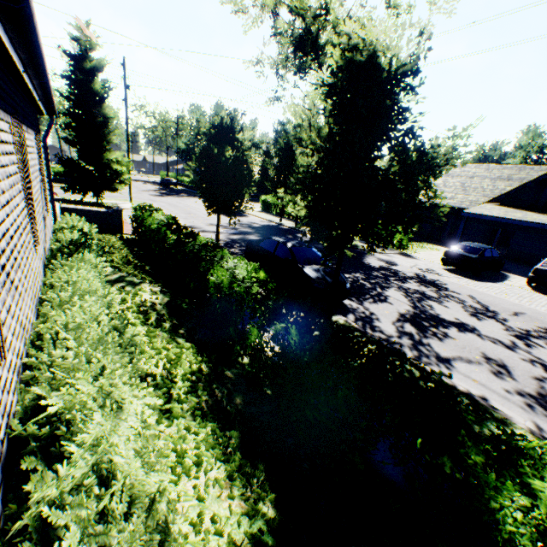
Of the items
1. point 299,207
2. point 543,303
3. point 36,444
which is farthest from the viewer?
point 543,303

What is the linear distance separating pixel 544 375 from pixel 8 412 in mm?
10184

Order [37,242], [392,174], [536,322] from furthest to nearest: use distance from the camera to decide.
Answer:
[536,322] → [392,174] → [37,242]

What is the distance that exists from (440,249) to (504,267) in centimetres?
485

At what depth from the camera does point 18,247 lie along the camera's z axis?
10.2 ft

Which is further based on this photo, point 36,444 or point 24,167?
point 24,167

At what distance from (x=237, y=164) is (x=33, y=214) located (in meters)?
8.76

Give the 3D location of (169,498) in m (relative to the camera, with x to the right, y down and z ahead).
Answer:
(-0.75, 1.62, 1.97)

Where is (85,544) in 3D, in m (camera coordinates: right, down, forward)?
(-1.10, 1.59, 1.61)

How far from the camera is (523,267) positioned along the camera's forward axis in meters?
20.0

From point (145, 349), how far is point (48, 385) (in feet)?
6.76

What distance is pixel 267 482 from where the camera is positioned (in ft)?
10.5

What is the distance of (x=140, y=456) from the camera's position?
2.21m

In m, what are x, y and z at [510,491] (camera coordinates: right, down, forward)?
(1.83, 1.68, 2.11)

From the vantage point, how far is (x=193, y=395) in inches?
155

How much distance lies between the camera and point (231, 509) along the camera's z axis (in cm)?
268

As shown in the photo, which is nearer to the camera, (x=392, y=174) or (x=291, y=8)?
(x=392, y=174)

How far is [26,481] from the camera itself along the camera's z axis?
1.97m

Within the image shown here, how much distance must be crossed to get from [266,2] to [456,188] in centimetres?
2296

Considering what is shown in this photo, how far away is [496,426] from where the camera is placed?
276cm

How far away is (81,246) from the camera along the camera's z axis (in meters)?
5.90

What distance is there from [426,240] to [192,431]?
28.6 metres
